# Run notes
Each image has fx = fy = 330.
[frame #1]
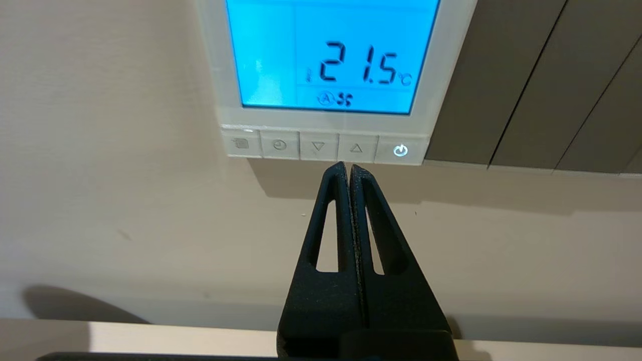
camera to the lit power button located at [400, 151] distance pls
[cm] 13.7
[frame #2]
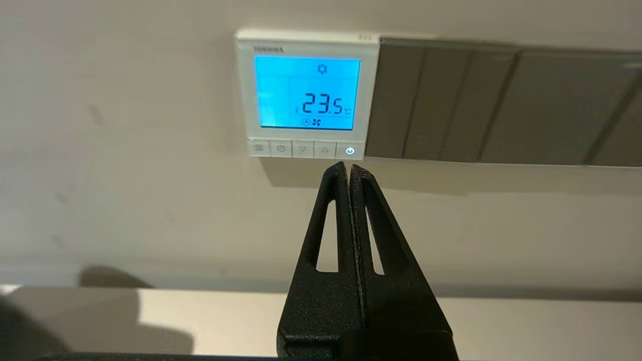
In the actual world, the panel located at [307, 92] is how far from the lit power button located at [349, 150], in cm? 5.4
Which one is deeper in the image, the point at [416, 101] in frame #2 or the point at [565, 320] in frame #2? point at [565, 320] in frame #2
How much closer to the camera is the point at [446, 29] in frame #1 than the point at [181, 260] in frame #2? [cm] 26.2
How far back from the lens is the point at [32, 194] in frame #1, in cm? 19.5
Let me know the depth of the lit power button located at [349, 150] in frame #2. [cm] 24.1
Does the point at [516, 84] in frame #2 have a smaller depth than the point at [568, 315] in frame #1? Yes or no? Yes
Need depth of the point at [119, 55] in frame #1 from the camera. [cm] 13.0
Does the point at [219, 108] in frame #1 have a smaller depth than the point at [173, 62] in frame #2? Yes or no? Yes
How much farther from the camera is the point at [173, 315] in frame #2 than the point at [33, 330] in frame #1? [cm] 7.5
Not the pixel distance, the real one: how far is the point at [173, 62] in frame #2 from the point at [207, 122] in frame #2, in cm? 4.7
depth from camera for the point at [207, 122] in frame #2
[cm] 24.8
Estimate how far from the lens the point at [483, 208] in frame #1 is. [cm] 18.9
